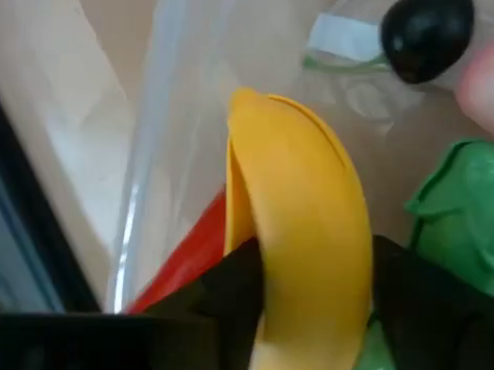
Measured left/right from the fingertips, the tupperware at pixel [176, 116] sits 0.06 m to the left.
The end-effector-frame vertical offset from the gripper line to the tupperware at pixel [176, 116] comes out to 0.04 m up.
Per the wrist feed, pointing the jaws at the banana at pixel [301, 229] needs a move up.
